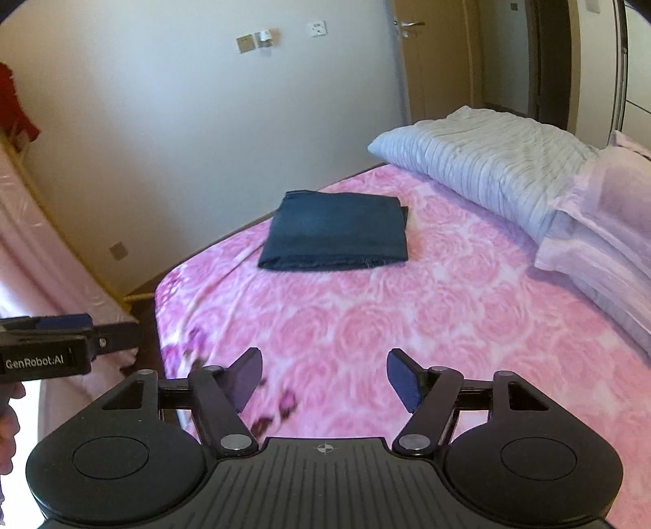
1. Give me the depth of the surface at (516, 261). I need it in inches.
The surface at (516, 261) sits about 23.4 inches away.
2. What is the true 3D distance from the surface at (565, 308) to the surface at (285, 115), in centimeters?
I get 153.3 centimeters.
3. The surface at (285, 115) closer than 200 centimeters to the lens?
Yep
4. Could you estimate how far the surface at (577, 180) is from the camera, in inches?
Depth: 16.0 inches.
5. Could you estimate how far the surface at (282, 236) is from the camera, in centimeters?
Estimated at 75.5 centimeters.
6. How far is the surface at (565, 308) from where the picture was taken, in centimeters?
Roughly 47.9 centimeters.
